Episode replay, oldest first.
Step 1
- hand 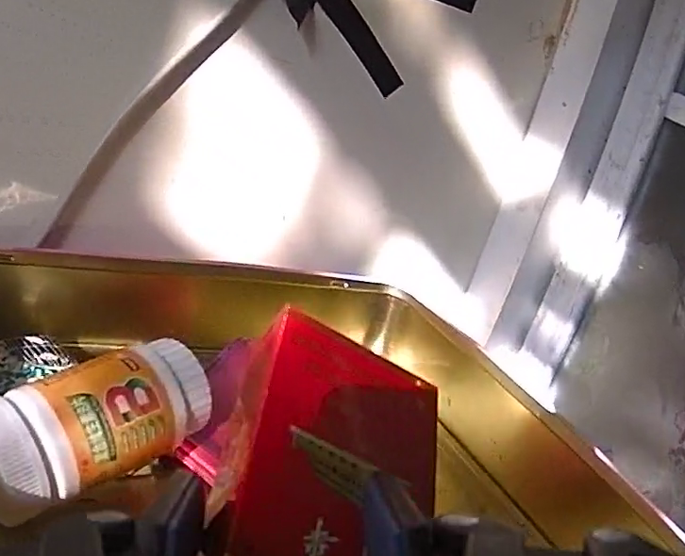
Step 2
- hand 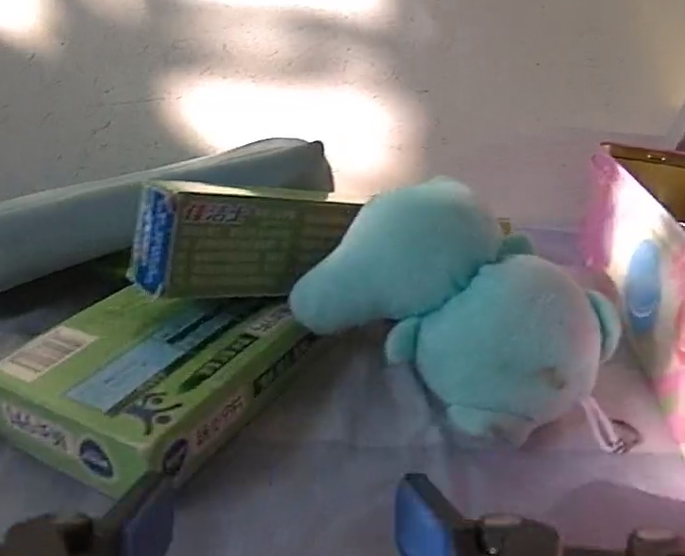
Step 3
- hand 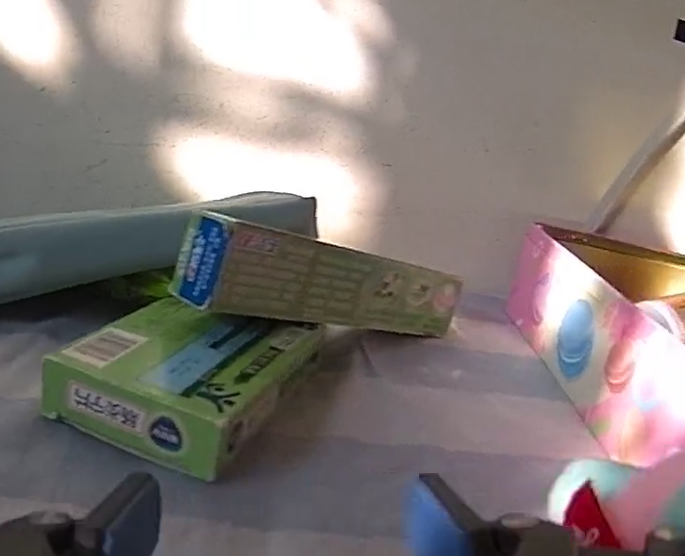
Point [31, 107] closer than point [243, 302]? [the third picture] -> No.
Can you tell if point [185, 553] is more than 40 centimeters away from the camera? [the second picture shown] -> No.
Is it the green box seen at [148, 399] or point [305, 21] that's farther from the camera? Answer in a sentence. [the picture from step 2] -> Of the pair the green box seen at [148, 399] and point [305, 21], the one farther out is point [305, 21].
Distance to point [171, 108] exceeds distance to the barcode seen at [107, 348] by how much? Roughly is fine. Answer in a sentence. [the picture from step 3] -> From the camera, point [171, 108] is more distant than the barcode seen at [107, 348] by 20 centimeters.
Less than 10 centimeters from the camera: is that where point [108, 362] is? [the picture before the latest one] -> No.
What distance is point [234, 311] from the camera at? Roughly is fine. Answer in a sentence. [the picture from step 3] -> The picture puts point [234, 311] at a depth of 30 centimeters.
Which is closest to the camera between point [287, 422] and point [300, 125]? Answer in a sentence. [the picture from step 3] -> Of point [287, 422] and point [300, 125], the one in front from the camera's view is point [287, 422].
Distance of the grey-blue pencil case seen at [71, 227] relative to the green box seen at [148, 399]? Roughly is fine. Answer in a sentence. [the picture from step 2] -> The distance from the green box seen at [148, 399] to the grey-blue pencil case seen at [71, 227] is 12 centimeters.
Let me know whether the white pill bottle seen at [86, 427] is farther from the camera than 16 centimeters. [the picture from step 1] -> Yes.
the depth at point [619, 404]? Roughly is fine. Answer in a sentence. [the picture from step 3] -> Point [619, 404] has a depth from the camera of 33 centimeters.
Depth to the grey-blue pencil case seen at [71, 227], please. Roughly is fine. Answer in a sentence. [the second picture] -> The grey-blue pencil case seen at [71, 227] appears at a camera distance of 30 centimeters.
